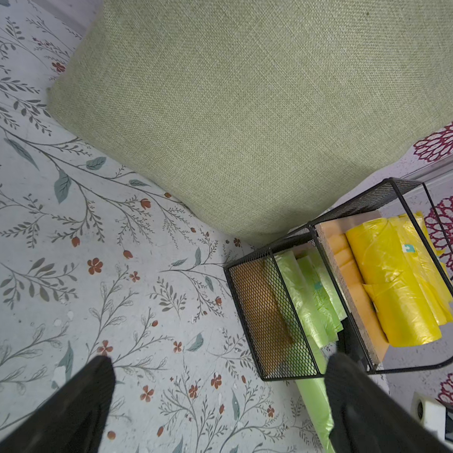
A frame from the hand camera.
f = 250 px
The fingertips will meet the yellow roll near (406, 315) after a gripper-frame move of 19.2cm to the right, 11.4cm down and 13.6cm forward.
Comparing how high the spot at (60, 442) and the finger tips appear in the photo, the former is lower.
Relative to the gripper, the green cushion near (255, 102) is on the right.
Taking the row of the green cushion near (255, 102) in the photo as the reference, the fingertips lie below it.
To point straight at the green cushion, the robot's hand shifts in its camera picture up.
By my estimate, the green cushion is 22.8cm from the camera.
